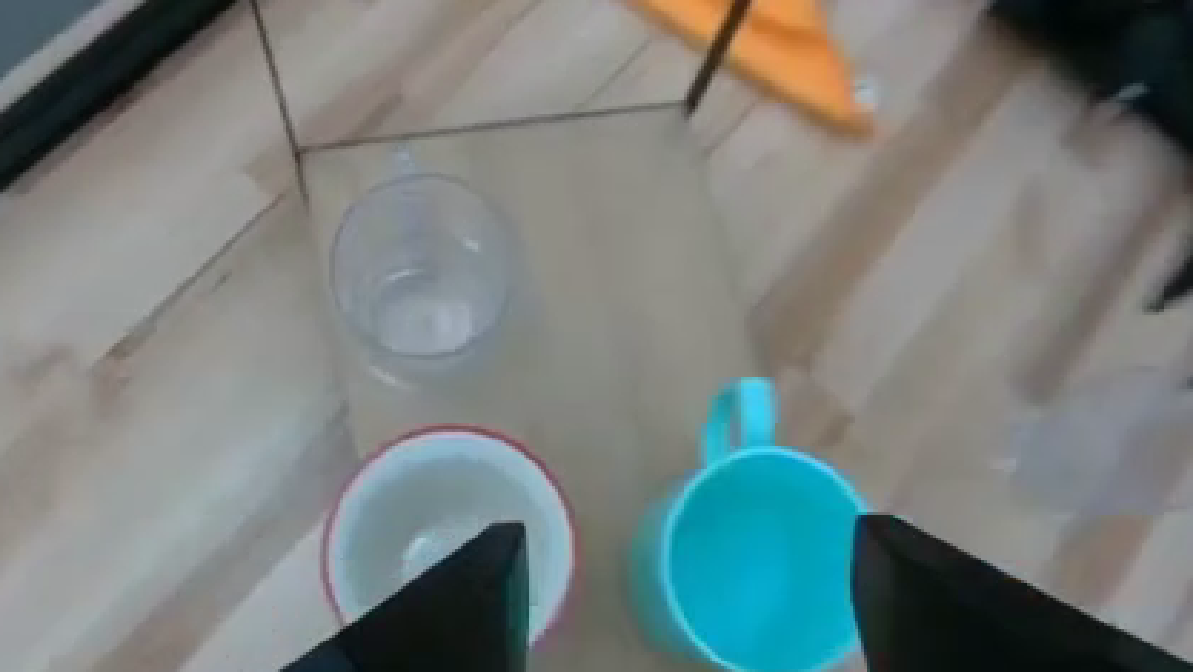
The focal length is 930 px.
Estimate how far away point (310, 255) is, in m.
0.47
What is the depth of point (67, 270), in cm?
45.0
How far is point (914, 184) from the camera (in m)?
0.56
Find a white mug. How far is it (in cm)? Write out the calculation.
Pixel: (456, 478)
Endpoints: (326, 515), (573, 542)
Size in the image = sqrt((573 - 326)^2 + (542 - 515)^2) = 248 px
Physical size ≈ 8.3 cm
Depth = focal length * physical size / size in the image = 930 * 8.3 / 248 = 31.1 cm
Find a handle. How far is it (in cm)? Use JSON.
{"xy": [742, 418], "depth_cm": 36.8}
